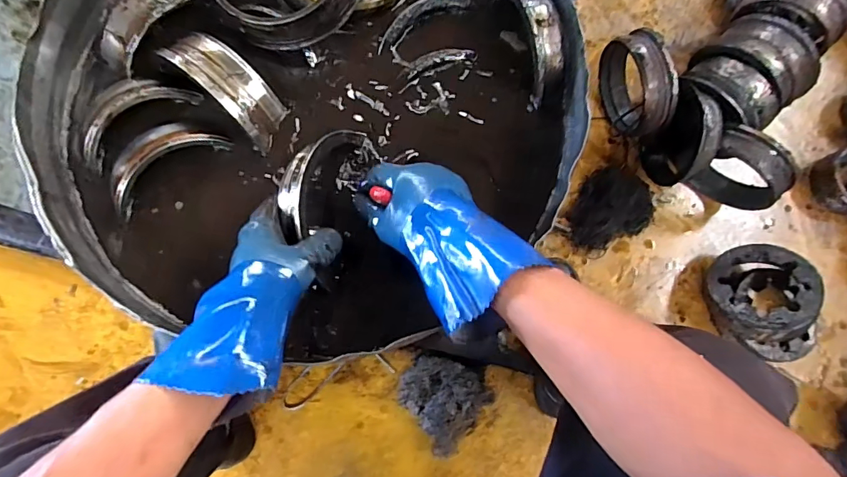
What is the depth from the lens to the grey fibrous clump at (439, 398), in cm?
79.3
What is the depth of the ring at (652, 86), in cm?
85.5
